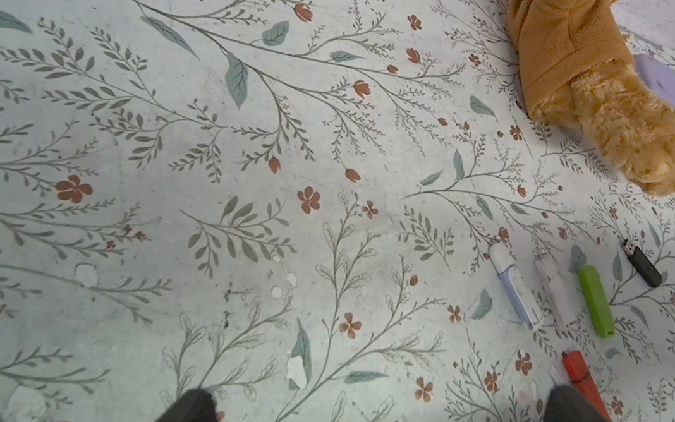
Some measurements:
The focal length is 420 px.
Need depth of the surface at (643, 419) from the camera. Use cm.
Around 36.0 cm.
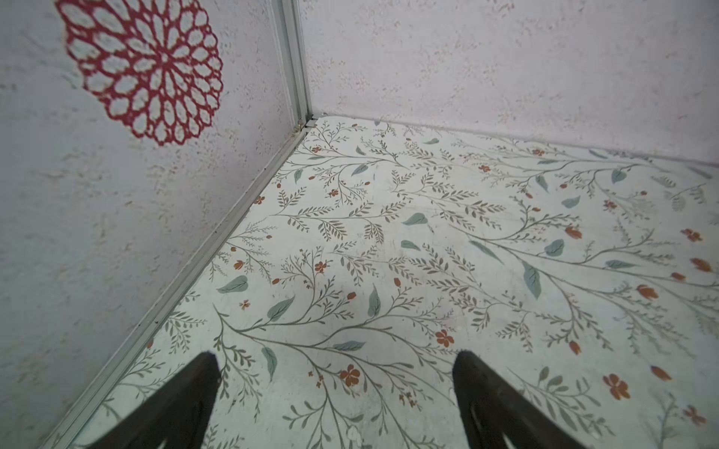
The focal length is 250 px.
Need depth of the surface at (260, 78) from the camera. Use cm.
Around 40.9 cm.
